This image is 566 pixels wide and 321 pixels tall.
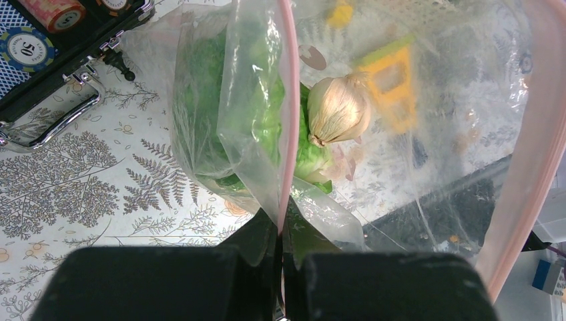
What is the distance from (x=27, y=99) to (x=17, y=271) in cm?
18.4

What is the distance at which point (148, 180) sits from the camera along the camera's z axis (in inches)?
13.31

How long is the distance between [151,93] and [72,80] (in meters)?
0.077

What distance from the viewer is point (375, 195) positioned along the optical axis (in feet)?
1.512

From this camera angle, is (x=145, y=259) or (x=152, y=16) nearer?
(x=145, y=259)

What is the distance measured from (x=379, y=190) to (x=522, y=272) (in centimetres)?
45.4

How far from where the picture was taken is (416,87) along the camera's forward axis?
0.479m

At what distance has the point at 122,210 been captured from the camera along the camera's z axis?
0.332 meters

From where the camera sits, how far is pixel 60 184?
1.007 ft

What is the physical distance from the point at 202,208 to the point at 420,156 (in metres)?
0.373

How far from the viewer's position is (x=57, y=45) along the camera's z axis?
0.892 feet

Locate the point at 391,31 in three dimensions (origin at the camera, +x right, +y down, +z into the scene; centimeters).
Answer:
(16.4, -20.2, 43.7)

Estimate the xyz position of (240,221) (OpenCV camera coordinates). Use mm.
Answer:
(-59, 78, 385)

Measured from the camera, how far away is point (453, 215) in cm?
52.2

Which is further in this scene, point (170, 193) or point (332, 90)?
point (170, 193)

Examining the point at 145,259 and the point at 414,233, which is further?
the point at 414,233

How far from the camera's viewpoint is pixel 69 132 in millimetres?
305
